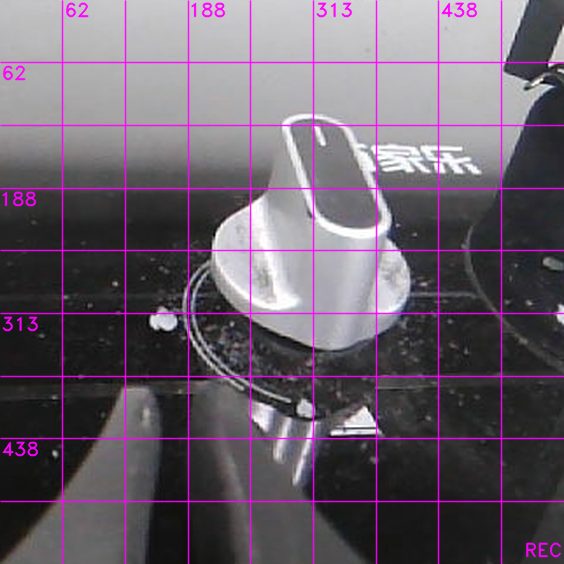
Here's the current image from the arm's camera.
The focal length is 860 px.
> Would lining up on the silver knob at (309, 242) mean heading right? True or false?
True
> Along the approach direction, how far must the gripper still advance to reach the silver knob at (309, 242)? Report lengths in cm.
Approx. 5.5 cm.
